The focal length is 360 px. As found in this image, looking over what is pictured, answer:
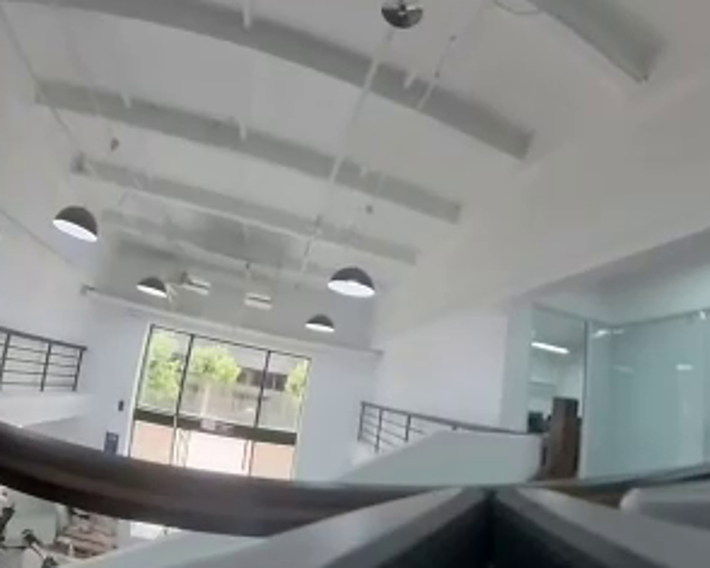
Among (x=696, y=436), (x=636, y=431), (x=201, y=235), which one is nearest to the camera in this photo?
(x=696, y=436)

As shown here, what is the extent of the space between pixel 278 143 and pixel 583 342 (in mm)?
4171

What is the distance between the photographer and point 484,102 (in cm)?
295.4

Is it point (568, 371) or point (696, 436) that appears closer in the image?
point (696, 436)

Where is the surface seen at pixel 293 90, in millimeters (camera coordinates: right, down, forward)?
(-635, -1763, 3318)

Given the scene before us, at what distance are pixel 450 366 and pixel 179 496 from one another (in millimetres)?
3905

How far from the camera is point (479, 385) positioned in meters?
3.46

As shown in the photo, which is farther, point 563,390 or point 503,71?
point 563,390

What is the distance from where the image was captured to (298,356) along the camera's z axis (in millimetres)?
6196

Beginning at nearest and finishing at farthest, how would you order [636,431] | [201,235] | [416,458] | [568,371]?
[416,458], [636,431], [568,371], [201,235]

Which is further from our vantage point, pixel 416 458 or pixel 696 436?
pixel 696 436

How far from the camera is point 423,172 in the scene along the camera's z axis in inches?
157.51

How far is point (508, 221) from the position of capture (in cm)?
340.4

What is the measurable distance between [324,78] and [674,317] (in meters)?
4.25

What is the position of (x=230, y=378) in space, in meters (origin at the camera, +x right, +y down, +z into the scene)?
(-2.096, 1.511, 6.137)

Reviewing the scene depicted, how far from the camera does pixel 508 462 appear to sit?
1922 mm

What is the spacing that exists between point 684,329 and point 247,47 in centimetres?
489.1

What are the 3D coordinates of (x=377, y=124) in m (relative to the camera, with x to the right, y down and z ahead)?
(0.165, -1.544, 3.467)

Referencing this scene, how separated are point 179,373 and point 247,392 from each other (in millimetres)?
1227

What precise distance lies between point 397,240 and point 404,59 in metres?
2.77

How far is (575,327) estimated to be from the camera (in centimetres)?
369.3

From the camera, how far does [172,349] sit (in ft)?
20.59

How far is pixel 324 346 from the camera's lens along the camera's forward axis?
612.7 centimetres
